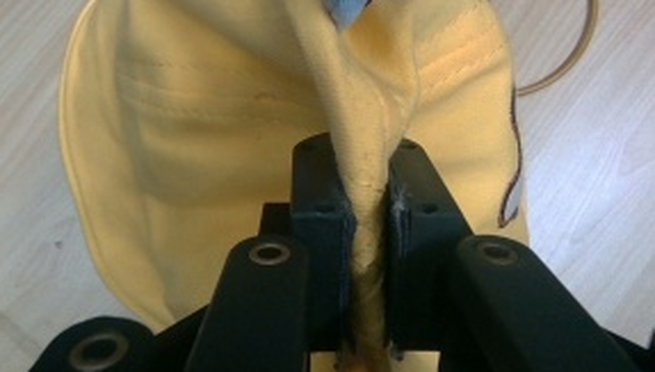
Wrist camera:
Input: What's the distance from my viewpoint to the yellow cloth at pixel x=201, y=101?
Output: 14.0 cm
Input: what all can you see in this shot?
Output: fabric item, black gripper, cord, wood-look surface
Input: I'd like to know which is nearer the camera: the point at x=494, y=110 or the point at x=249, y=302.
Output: the point at x=249, y=302
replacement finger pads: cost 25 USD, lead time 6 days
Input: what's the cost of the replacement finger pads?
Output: 25 USD
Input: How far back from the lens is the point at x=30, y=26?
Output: 36.0 cm
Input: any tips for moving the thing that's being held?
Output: keep it pinched, lift slowly, it's floppy
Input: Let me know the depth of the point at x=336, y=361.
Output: 9.2 cm
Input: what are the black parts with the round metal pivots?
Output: gripper fingers
